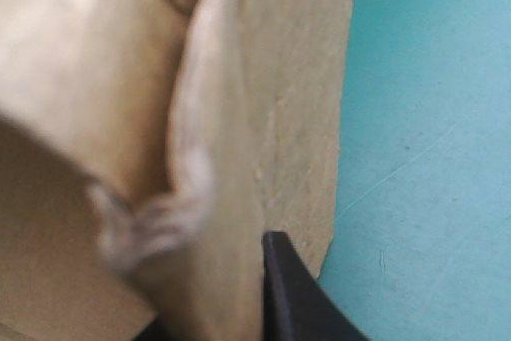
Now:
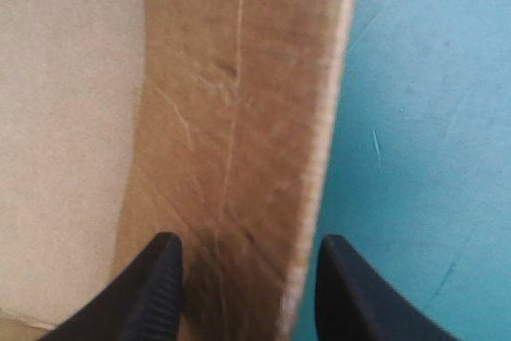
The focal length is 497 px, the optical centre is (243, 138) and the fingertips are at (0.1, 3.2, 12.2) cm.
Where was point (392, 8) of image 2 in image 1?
[416, 163]
